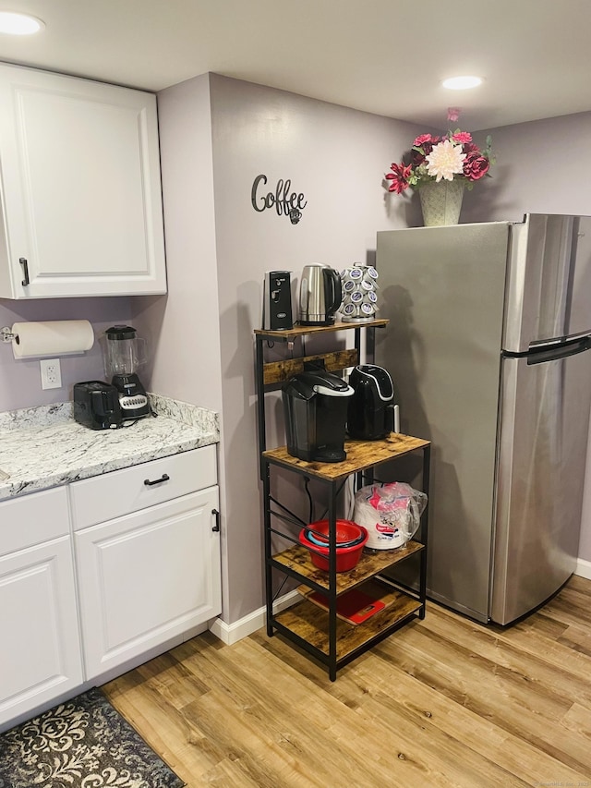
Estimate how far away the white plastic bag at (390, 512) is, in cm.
251.6
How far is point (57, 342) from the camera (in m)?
2.336
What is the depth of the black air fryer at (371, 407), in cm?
248.4
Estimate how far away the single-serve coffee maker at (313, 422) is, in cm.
223.0
